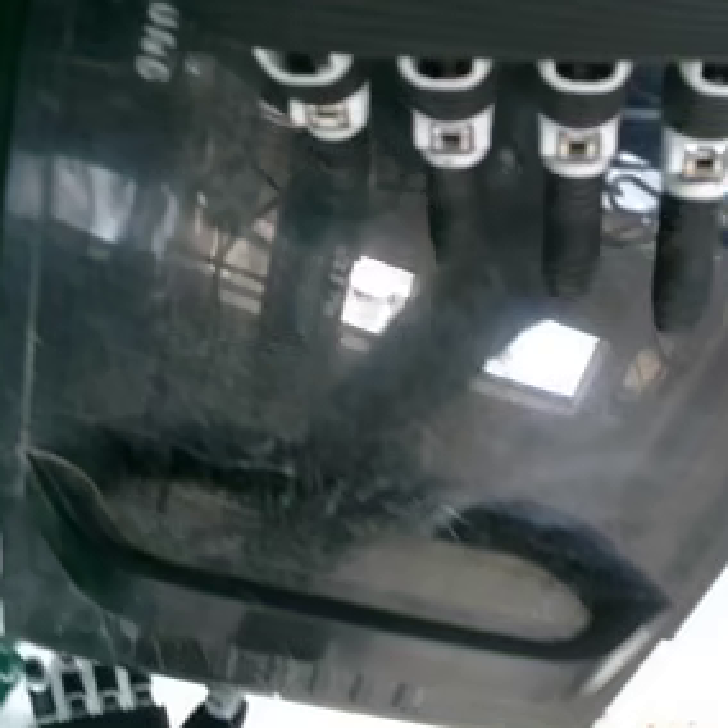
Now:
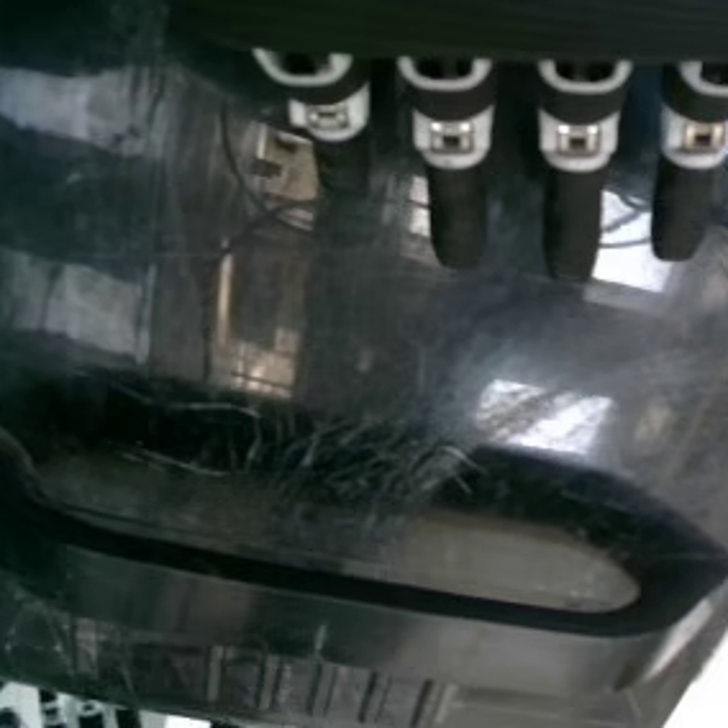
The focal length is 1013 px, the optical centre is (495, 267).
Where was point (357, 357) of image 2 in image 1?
[377, 438]
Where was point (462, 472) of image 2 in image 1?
[453, 525]
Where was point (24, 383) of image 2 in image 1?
[101, 436]
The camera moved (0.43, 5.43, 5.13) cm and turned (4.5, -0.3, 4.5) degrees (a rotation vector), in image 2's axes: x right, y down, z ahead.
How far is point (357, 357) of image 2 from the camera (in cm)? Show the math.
In image 1: (377, 438)
Lens distortion: small
With the camera's turn undone = (377, 438) rotated by (-4.5, 0.3, -4.5) degrees = (398, 530)
Parallax in y = 530 - 357 = 173 px
Pixels from centre = 530 - 267 = 263 px
Depth = (focal length × move down - pixels from centre × move ahead) / parallax = (1013 × 5.43 - 263 × 5.13) / 173 = (5500.59 - 1349.19) / 173 = 4151.4 / 173 = 24.0 cm
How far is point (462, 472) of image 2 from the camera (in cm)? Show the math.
In image 1: (453, 525)
Lens distortion: small
With the camera's turn undone = (453, 525) rotated by (-4.5, 0.3, -4.5) degrees = (481, 614)
Parallax in y = 614 - 472 = 142 px
Pixels from centre = 614 - 267 = 347 px
Depth = (focal length × move down - pixels from centre × move ahead) / parallax = (1013 × 5.43 - 347 × 5.13) / 142 = (5500.59 - 1780.11) / 142 = 3720.48 / 142 = 26.2 cm
